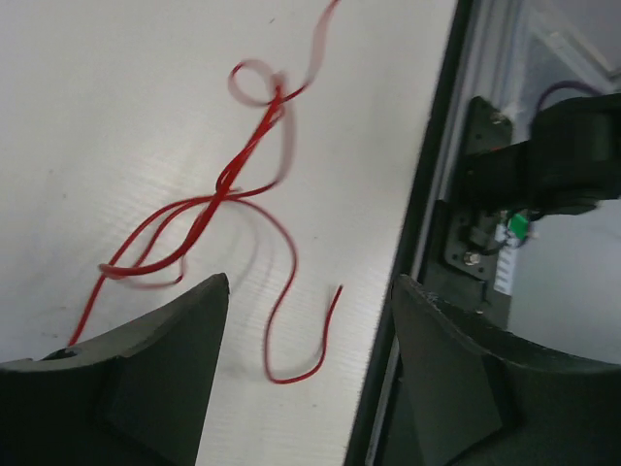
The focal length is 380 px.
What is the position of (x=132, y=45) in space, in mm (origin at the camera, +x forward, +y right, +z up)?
(263, -126, 135)

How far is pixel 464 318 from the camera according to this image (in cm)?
9.7

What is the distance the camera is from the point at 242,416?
276mm

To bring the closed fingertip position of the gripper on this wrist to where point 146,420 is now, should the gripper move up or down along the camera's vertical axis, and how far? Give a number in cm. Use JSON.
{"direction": "down", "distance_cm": 2.0}

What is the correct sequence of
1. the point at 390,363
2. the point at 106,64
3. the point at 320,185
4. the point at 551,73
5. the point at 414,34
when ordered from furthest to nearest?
the point at 551,73
the point at 414,34
the point at 390,363
the point at 320,185
the point at 106,64

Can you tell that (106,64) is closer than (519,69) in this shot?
Yes

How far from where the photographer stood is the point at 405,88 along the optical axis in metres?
0.382

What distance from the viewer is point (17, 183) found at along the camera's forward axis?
0.226 metres

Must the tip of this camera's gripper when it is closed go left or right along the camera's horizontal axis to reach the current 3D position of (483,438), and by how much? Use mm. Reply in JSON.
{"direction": "right", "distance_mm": 33}

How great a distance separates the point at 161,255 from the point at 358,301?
166 millimetres

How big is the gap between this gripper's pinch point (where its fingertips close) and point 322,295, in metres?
0.170

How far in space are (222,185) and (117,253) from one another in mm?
86

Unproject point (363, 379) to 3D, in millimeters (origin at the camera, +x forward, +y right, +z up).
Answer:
(328, 43, -121)

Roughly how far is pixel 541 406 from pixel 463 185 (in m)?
0.372

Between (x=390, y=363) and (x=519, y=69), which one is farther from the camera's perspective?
(x=519, y=69)

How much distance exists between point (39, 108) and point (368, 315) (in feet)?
0.929

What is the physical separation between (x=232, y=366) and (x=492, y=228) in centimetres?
30.3

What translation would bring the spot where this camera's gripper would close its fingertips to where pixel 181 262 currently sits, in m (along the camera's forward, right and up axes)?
(0.117, -0.090, 0.001)

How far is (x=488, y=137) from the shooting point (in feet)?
1.381

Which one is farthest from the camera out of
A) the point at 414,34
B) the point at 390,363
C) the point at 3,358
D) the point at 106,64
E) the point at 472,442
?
the point at 414,34

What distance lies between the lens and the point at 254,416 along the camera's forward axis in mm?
280

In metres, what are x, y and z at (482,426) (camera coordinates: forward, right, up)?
(0.070, 0.031, -0.035)

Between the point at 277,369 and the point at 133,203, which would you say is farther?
the point at 277,369

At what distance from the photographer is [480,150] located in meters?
0.410

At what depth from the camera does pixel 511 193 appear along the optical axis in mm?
353

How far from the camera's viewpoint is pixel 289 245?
1.005 ft

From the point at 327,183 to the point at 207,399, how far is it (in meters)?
0.235
